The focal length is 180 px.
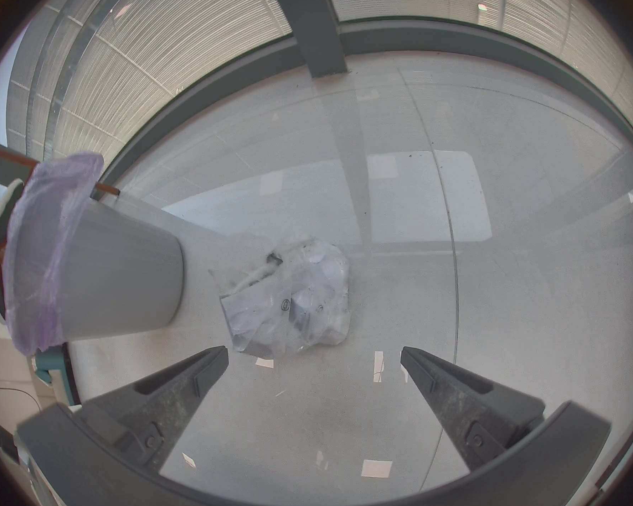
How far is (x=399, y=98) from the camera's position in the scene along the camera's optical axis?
18.8 centimetres

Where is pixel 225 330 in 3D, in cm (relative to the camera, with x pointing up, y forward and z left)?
(-9.5, 20.4, 11.3)

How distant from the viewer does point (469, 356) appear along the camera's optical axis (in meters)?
0.124

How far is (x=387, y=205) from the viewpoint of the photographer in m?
0.177

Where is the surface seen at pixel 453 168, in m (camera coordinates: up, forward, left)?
(0.096, 0.168, -0.153)

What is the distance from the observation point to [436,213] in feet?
0.544

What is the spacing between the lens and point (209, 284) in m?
0.225

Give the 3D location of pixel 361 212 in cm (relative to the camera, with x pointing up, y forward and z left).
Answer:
(4.1, 18.3, -4.6)

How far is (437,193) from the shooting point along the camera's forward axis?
16.7 cm

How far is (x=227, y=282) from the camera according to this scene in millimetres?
220

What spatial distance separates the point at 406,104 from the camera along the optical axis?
18.5cm

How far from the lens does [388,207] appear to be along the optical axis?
0.580 feet
